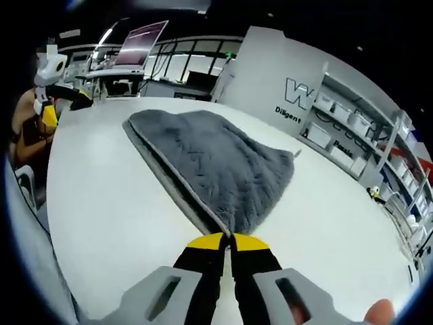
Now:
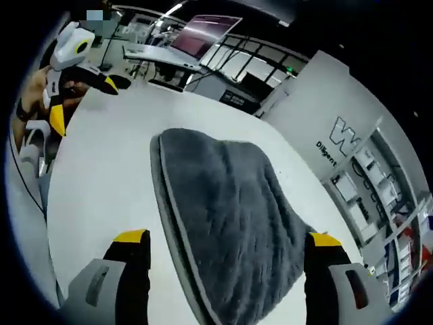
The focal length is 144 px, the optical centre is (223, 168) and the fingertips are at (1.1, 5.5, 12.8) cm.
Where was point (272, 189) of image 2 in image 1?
[232, 131]
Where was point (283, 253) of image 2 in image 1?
[257, 161]
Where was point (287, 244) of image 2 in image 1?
[261, 159]
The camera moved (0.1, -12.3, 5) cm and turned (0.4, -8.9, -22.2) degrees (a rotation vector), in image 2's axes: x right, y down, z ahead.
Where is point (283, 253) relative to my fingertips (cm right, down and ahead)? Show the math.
Same point in image 1: (257, 161)
Lens distortion: too large to triangulate
Estimated depth ≈ 20.5 cm
Right of the camera ≈ 10.5 cm
Down from the camera ≈ 14.9 cm
Offset = (right, down, depth) − fingertips = (10.5, 14.9, 20.5) − (1.1, 5.5, 12.8) = (9.4, 9.4, 7.7) cm
Between the fingers? no
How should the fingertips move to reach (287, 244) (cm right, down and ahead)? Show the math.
Same point in image 1: (261, 159)
Lens distortion: too large to triangulate
Estimated depth ≈ 22.7 cm
Right of the camera ≈ 12.2 cm
Down from the camera ≈ 14.3 cm
Offset = (right, down, depth) − fingertips = (12.2, 14.3, 22.7) − (1.1, 5.5, 12.8) = (11.1, 8.8, 9.9) cm
Between the fingers? no
